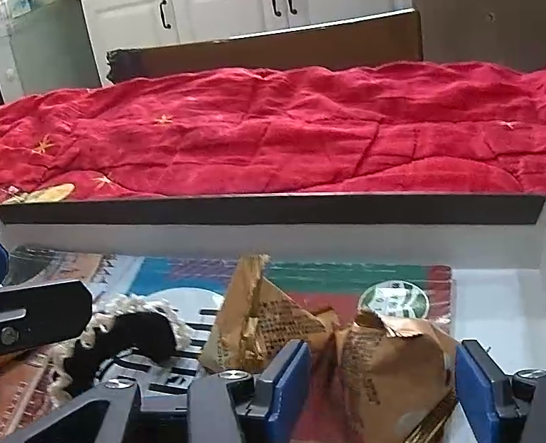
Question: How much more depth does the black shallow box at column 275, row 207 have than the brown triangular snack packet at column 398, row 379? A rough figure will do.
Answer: 96mm.

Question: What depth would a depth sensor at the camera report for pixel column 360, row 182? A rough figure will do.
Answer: 313mm.

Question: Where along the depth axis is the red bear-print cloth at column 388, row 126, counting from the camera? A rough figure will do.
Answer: 375mm.

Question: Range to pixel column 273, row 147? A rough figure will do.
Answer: 372mm.

